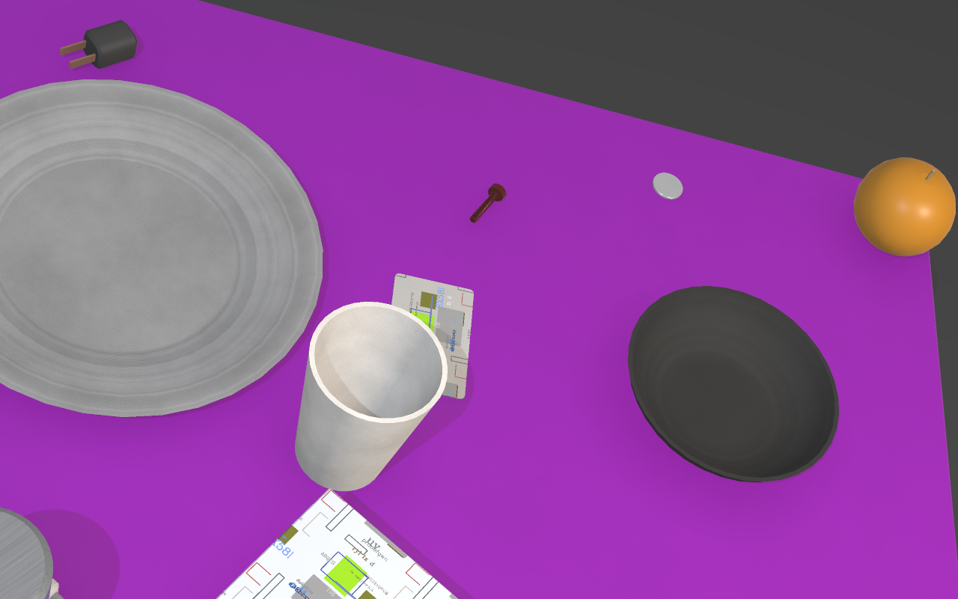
- Under 90 in from the camera, the bolt at 494,195?
- yes
- the camera and the spot at 269,311 more than 70 in apart?
- no
- does the cup at 370,381 exceed 87 in in distance from the camera
- no
- Guess how far the plug at 104,46 is from the lens. In inches, please.
- 43 in
- Kindly provide the distance between the plug at 104,46 and the cup at 370,381. In inches, please.
- 12 in
- For this photo, is the coin at 667,186 or the spot at 54,585 closer to the camera?
- the spot at 54,585
